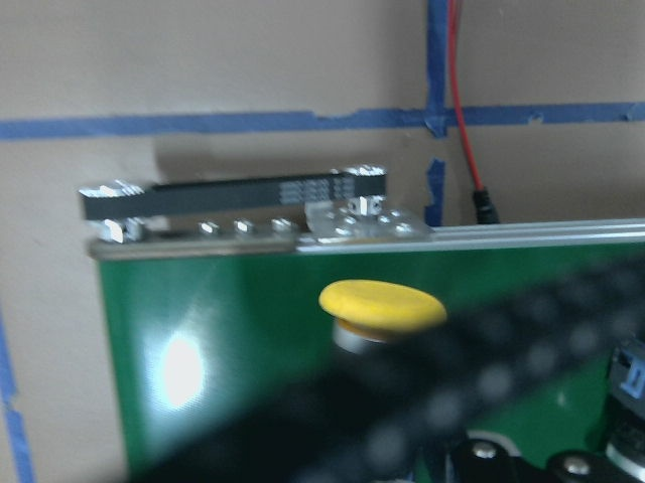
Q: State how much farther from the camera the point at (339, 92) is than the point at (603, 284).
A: By about 7.9 centimetres.
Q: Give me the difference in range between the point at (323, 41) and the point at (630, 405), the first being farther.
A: By about 3.3 centimetres.
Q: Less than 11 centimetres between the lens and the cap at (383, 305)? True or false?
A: False.
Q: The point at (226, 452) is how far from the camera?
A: The camera is 11.3 centimetres from the point at (226, 452).
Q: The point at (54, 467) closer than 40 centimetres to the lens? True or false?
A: True.
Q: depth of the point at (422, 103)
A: Estimated at 23.8 centimetres.
